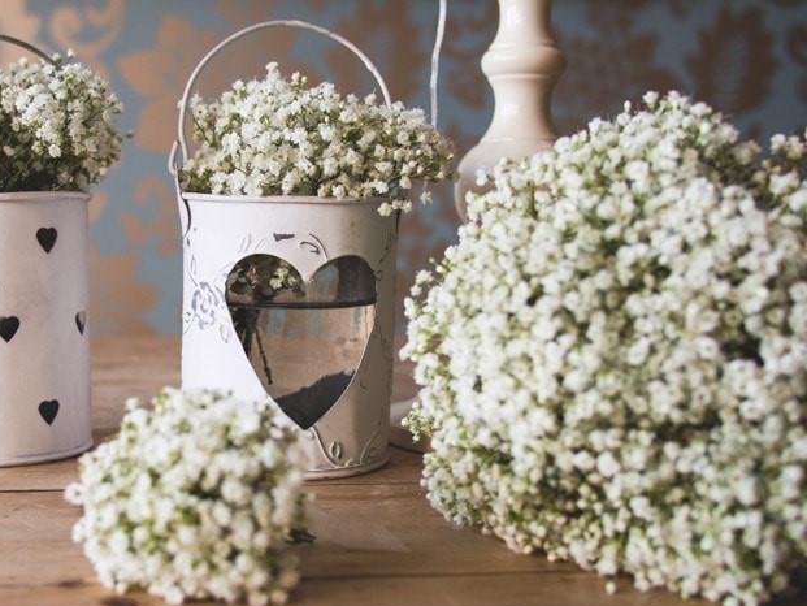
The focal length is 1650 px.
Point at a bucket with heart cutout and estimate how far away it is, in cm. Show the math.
Location: (294, 306)
Edge pixels: (208, 56), (348, 474)
Size in the image = sqrt((348 - 208)**2 + (474 - 56)**2) = 441 px
Real size ~ 17.1 cm
Distance = focal length * real size / size in the image = 1650 * 17.1 / 441 = 64.0 cm
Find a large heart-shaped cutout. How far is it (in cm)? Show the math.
Location: (303, 328)
Edge pixels: (285, 260), (322, 416)
Size in the image = sqrt((322 - 285)**2 + (416 - 260)**2) = 160 px
Real size ~ 6.3 cm
Distance = focal length * real size / size in the image = 1650 * 6.3 / 160 = 65.0 cm
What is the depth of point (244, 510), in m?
0.50
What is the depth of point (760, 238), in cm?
50.8
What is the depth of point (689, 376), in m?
0.51
